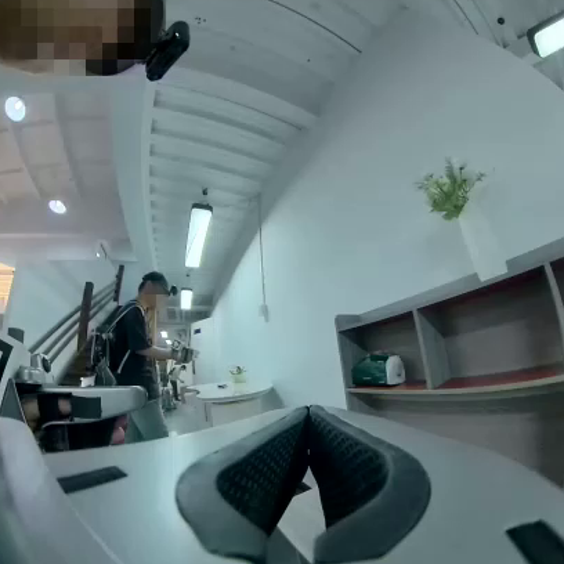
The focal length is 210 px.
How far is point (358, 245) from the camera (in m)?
0.849
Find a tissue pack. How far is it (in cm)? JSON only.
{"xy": [378, 368], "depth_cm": 61.3}
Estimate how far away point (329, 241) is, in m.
1.011
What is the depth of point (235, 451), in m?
0.065
